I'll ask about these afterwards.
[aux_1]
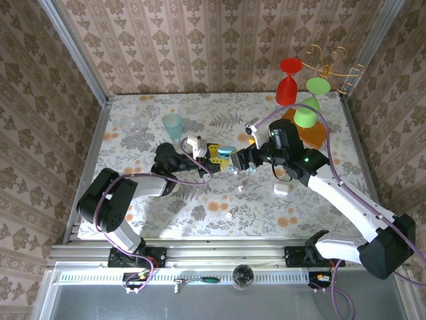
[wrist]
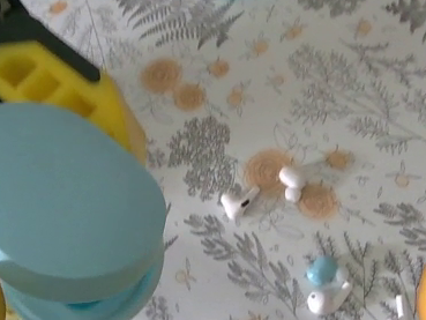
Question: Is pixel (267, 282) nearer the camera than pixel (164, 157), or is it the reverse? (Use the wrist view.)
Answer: pixel (267, 282)

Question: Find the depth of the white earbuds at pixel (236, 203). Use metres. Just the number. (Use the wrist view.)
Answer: 0.344

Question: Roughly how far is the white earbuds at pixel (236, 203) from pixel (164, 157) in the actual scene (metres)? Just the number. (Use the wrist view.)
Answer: 0.084

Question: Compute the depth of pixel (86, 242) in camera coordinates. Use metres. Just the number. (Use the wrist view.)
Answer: 0.096

